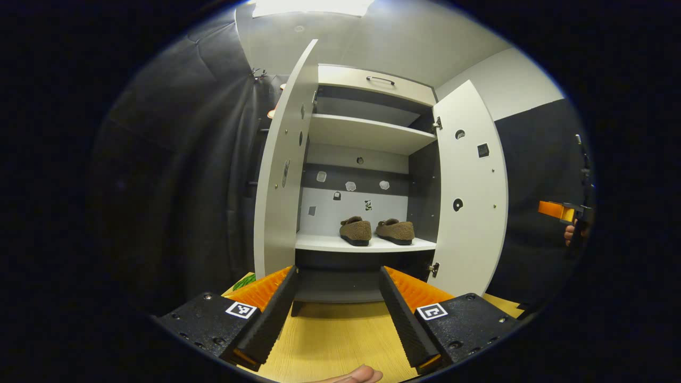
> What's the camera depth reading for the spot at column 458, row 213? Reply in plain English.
The photo places the spot at column 458, row 213 at a depth of 15 inches.
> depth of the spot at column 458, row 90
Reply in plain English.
The distance from the camera to the spot at column 458, row 90 is 14 inches.
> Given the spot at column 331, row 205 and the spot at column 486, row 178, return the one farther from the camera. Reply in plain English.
Checking the spot at column 331, row 205 against the spot at column 486, row 178, the farther from the camera turns out to be the spot at column 331, row 205.
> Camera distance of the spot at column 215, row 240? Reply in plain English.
The spot at column 215, row 240 is at a depth of 22 inches.
